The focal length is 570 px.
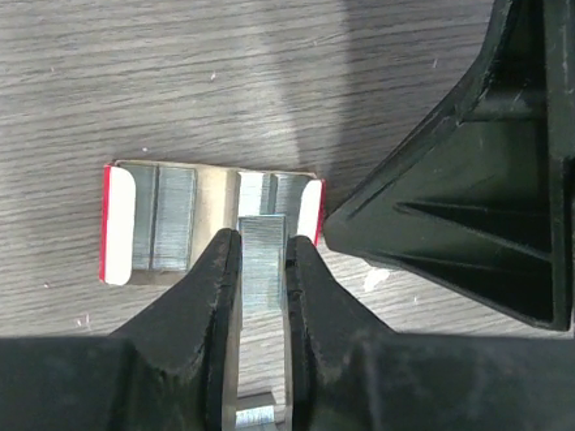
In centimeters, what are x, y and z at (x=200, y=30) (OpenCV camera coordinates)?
(-2.8, -6.0, 17.8)

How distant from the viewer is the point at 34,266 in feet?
0.600

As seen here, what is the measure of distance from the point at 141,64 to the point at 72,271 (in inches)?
2.85

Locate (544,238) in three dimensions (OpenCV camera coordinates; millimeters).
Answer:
(64, 6, 144)

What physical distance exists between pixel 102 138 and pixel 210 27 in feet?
0.164

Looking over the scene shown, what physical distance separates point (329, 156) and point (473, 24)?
0.071 meters

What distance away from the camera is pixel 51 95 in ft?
0.563

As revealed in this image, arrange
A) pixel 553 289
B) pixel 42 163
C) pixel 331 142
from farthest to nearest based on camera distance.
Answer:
1. pixel 331 142
2. pixel 42 163
3. pixel 553 289

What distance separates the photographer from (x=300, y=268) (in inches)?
4.52

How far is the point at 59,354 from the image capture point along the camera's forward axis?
0.110ft

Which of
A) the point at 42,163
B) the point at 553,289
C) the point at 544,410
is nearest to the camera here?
the point at 544,410

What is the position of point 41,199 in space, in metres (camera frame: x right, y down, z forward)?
(-0.080, -0.005, 0.178)

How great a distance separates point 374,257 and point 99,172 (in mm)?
94

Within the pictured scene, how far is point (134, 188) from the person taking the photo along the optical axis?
0.605 feet

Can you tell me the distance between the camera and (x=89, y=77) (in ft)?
0.568

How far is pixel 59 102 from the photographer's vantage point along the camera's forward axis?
17.3cm

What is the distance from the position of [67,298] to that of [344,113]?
11.4cm

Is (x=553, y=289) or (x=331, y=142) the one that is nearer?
(x=553, y=289)

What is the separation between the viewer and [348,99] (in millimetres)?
196

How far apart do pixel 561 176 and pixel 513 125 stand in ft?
0.067

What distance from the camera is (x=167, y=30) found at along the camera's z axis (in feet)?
0.576

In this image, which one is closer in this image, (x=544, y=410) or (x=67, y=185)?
(x=544, y=410)

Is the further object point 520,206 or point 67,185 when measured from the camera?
point 67,185
